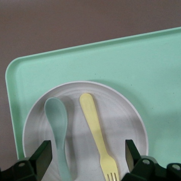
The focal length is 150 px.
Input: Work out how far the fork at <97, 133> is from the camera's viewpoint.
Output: About 23.3 centimetres
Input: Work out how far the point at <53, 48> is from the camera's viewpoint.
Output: About 25.7 centimetres
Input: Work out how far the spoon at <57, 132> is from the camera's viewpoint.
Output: About 23.3 centimetres
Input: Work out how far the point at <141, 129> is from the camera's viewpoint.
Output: About 21.0 centimetres
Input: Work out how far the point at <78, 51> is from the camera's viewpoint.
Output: About 24.5 centimetres
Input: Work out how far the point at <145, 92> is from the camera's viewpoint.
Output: About 22.6 centimetres
